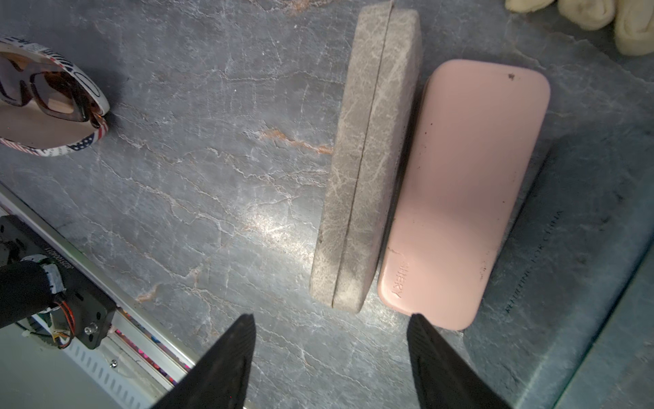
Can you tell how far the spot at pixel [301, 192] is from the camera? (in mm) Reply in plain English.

I'd say 204 mm.

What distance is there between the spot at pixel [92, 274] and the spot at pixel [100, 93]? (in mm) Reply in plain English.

Roughly 201 mm.

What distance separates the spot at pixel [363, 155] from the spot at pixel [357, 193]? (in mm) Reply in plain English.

It comes to 19 mm.

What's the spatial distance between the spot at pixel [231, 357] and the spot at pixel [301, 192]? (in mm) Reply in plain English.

Close to 140 mm.

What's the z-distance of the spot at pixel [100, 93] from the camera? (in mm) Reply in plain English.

Around 218 mm.

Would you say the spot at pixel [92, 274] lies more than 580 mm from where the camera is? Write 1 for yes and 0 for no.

0

